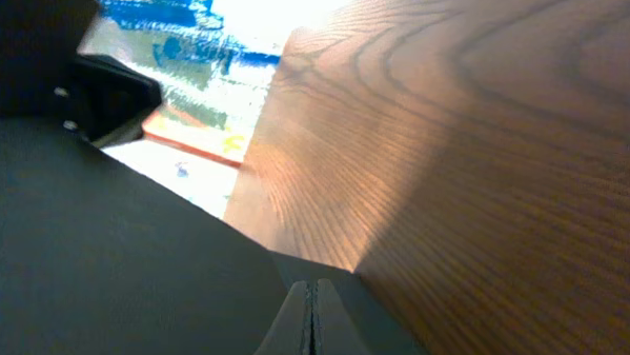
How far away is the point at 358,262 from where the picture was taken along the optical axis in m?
0.300

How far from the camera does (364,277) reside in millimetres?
286

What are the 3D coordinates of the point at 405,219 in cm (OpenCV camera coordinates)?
(6.8, 3.2, 26.0)

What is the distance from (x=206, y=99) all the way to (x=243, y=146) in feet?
0.547

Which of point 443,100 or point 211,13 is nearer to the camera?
point 443,100

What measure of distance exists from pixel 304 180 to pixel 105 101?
29.3cm

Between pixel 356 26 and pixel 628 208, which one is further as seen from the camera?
pixel 356 26

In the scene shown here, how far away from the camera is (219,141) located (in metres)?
0.986

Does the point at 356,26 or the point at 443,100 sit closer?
the point at 443,100

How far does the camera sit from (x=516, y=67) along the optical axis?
206mm

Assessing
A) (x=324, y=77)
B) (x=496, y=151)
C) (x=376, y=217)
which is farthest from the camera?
(x=324, y=77)

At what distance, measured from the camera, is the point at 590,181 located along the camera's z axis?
15.3 centimetres

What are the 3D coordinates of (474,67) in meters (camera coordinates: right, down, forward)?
(0.111, -0.076, 0.238)

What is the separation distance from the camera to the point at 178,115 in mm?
945

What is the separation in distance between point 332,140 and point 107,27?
2.524 ft

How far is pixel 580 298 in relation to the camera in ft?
0.472

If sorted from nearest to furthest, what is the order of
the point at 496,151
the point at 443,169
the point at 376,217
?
1. the point at 496,151
2. the point at 443,169
3. the point at 376,217

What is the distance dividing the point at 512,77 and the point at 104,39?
3.177 feet

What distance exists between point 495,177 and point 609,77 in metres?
0.068

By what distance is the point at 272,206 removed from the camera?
578 mm

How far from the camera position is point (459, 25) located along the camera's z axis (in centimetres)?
26.7

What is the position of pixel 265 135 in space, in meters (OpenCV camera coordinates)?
(-0.115, -0.098, 0.794)
